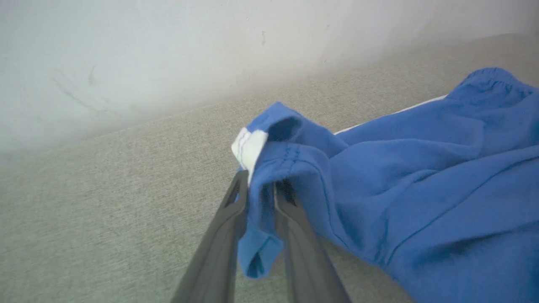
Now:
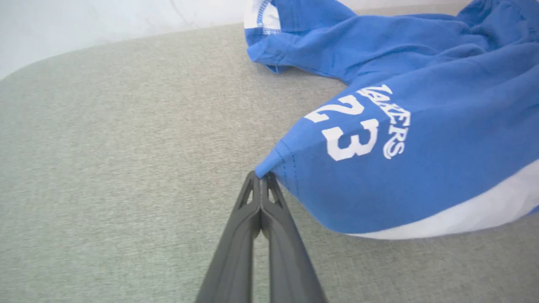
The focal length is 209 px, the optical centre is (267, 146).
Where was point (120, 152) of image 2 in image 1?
out of view
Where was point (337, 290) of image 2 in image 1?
out of view
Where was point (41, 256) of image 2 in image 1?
out of view
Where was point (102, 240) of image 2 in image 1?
out of view
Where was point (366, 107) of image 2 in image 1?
moved
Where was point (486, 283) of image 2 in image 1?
out of view
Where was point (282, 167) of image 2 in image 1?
moved
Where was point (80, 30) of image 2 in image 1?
out of view
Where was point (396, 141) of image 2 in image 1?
out of view
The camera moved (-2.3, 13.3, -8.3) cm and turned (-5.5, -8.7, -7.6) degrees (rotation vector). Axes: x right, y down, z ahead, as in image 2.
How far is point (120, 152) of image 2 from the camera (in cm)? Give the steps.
Same point in image 1: out of view, so can't triangulate
Depth by eye ≈ 18.0 cm
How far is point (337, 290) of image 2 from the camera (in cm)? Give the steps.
Same point in image 1: out of view, so can't triangulate
Depth by eye ≈ 12.9 cm
